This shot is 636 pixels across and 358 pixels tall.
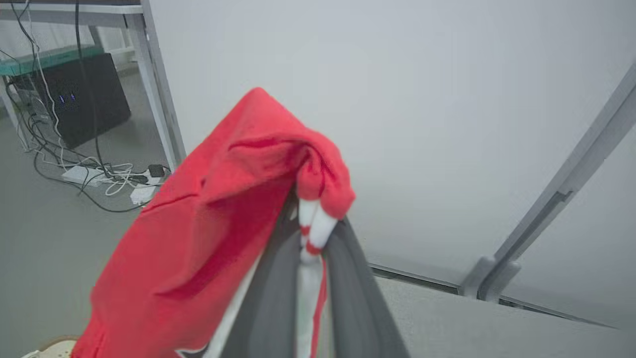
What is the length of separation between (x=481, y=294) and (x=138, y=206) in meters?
1.363

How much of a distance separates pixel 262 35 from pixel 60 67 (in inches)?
56.47

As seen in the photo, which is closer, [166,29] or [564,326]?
[564,326]

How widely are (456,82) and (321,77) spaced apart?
27.1 cm

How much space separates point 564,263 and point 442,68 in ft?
2.080

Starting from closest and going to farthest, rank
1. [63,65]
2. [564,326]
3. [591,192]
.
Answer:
[564,326] → [591,192] → [63,65]

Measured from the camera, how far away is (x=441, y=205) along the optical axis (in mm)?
626

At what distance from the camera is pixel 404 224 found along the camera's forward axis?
27.28 inches

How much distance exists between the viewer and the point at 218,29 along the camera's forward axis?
52.7 centimetres

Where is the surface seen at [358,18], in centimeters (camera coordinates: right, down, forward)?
(7.8, -29.0, 45.2)

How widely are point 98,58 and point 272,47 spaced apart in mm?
1529

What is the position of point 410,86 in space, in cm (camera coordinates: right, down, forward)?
(18.9, -17.5, 49.4)

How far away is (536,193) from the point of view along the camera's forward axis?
0.546 m

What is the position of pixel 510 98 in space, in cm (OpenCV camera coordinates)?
(37.2, -14.3, 45.9)

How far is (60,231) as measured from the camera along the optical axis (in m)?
0.947

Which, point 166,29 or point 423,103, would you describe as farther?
point 166,29

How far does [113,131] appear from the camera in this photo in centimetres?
155.9

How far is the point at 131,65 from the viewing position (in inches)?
106.26

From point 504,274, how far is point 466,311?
360 millimetres

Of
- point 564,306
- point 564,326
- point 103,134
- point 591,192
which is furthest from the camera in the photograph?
point 103,134

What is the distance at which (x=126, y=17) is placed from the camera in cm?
64.0

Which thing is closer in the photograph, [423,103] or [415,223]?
[423,103]

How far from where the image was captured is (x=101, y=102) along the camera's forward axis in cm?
144.6
